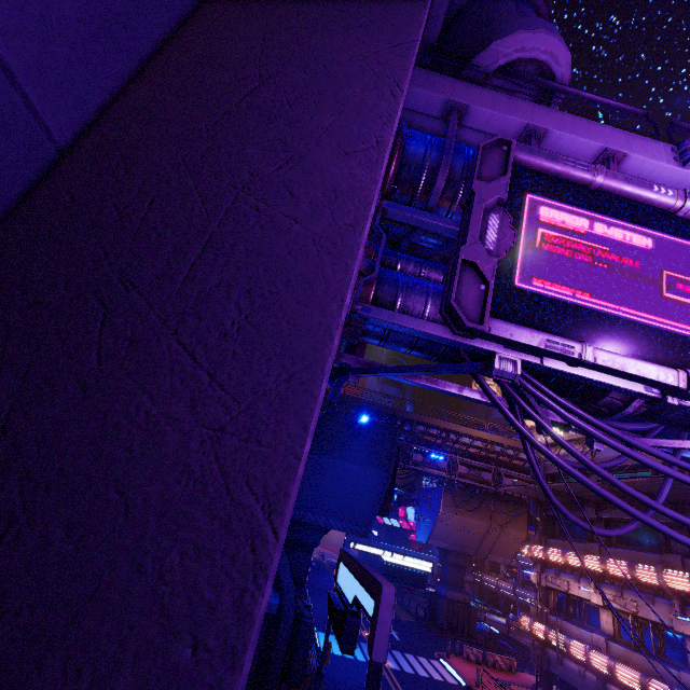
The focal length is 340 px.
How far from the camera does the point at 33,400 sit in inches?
85.9

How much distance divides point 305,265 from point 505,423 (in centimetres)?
8178

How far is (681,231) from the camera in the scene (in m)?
5.20

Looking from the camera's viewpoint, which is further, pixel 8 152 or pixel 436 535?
pixel 436 535

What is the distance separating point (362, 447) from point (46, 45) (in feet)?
62.6

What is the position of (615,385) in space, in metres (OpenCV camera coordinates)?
(4.02, 0.60, 5.13)

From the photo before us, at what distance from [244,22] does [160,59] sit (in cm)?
128

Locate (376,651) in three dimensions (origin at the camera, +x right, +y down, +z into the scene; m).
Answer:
(0.50, 4.87, 5.47)

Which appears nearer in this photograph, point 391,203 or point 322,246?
point 322,246

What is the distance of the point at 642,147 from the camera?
253 inches

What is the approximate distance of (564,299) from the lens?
4.70m

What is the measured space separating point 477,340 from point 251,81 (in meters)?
4.31

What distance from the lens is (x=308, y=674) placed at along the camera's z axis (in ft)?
62.5

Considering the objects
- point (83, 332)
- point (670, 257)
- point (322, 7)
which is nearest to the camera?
point (83, 332)

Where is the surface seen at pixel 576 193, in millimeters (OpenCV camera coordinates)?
(3472, -2274, 5180)

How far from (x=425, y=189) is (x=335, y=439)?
52.0ft

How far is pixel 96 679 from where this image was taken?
1.71 meters

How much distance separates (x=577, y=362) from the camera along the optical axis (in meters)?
4.44

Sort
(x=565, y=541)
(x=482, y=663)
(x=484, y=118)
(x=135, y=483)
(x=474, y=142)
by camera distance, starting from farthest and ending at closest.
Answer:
(x=482, y=663) → (x=565, y=541) → (x=474, y=142) → (x=484, y=118) → (x=135, y=483)

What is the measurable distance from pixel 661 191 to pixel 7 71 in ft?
25.0

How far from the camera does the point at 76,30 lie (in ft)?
9.27

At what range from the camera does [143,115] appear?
3.34 meters

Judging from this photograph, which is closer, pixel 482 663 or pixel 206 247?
pixel 206 247
